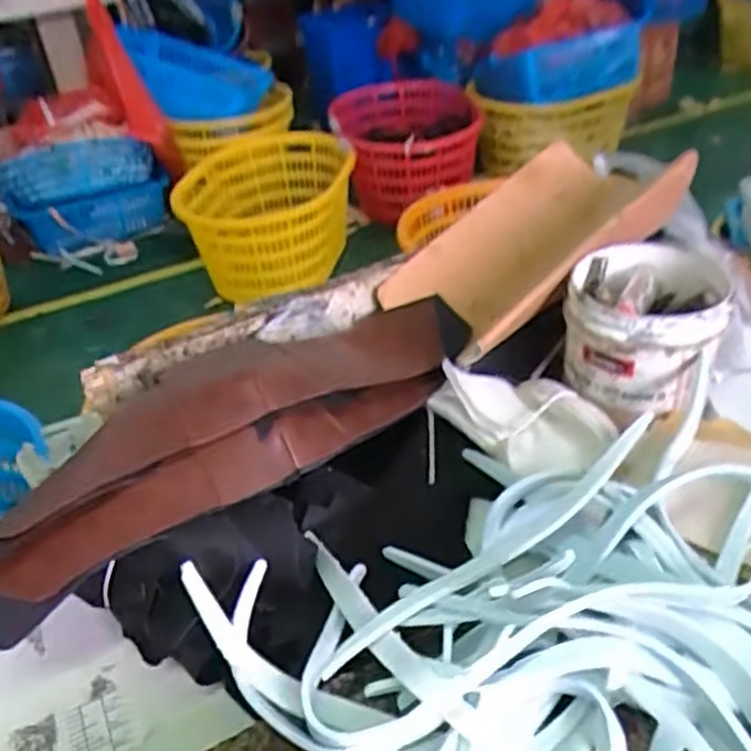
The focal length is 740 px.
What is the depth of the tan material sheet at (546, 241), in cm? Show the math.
Edges: (377, 298), (696, 153)
Real size ≈ 24.2 cm
Apparent size = √((696 - 377)² + (298 - 153)²) = 350 px
Distance from the camera = focal length × real size / apparent size = 740 × 24.2 / 350 = 51.2 cm
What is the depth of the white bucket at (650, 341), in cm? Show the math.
Edges: (625, 244), (625, 427)
Real size ≈ 11.6 cm
Apparent size = 427 - 244 = 183 px
Distance from the camera = focal length × real size / apparent size = 740 × 11.6 / 183 = 46.9 cm
